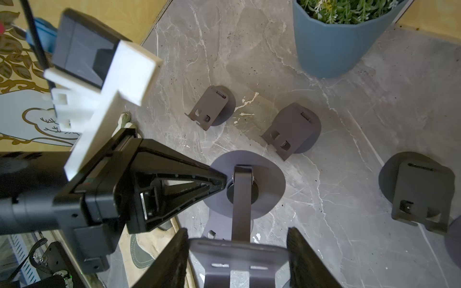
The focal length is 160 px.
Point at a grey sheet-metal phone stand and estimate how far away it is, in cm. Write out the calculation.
Pixel: (292, 134)
Endpoints: (275, 148), (313, 112)
Apparent span = sqrt((313 - 275)**2 + (148 - 112)**2) = 52 px
Physical span ~ 8.9 cm
Distance from the camera = focal length * physical span / apparent span = 160 * 8.9 / 52 = 27.4 cm
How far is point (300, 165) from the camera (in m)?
0.28
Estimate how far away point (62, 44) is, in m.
0.09
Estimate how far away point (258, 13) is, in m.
0.37
